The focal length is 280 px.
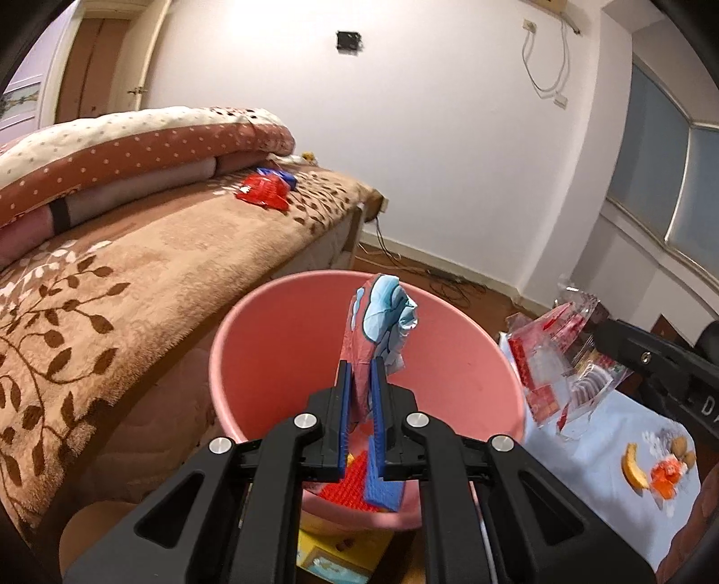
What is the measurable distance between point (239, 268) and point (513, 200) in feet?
5.275

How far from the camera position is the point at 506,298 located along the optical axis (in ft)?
5.334

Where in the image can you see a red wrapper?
(265, 190)

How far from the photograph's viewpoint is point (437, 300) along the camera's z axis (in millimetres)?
261

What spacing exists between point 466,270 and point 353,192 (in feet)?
3.840

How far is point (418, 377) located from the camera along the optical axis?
27.4 cm

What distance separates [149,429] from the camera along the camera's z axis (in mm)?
175

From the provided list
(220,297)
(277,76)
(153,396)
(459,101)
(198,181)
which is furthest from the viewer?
(277,76)

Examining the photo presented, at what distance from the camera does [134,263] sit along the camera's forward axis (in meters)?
0.211

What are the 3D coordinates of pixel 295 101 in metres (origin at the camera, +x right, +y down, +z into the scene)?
(-0.407, -1.232, 1.392)

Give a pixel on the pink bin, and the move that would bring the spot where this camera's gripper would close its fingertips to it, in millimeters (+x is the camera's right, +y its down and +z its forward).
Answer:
[270, 323], offset (-73, -13, 88)

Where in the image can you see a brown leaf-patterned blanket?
(112,288)

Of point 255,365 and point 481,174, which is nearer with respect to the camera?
point 255,365

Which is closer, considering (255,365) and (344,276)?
(255,365)

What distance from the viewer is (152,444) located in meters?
0.178

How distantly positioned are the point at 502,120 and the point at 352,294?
1.577 m

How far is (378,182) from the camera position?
1.556m

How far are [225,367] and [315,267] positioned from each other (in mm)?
439

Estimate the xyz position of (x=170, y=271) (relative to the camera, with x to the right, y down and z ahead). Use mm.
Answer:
(-189, -25, 228)

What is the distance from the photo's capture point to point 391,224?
5.448 feet
